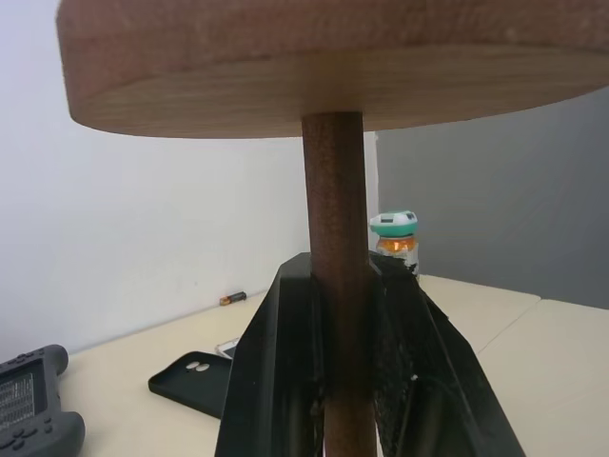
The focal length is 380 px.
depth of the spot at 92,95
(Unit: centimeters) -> 5.7
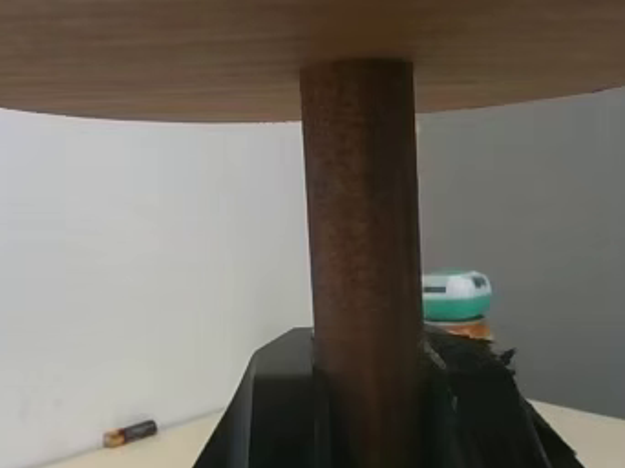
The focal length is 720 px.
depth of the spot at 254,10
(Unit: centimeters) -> 6.2
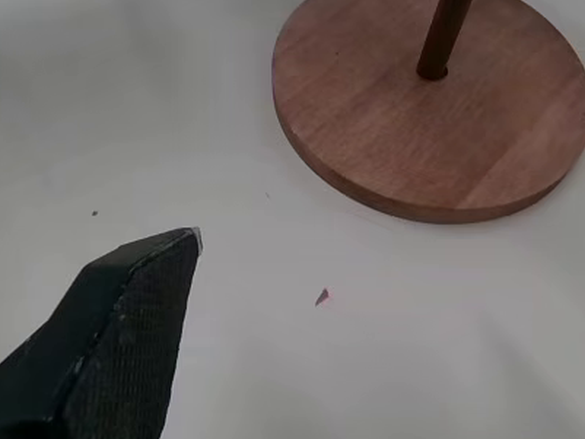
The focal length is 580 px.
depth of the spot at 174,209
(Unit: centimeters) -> 20.5
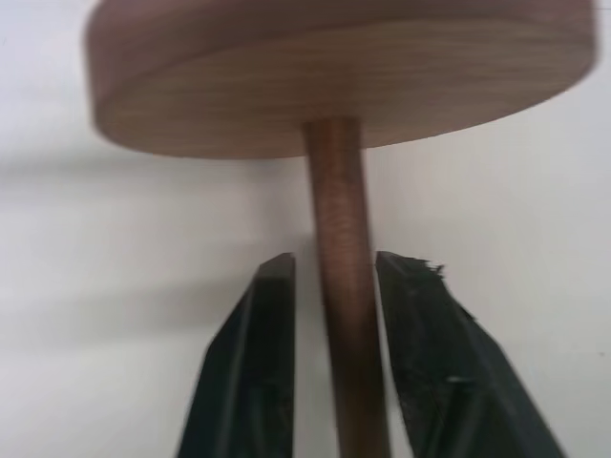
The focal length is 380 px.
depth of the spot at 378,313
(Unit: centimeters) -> 8.8
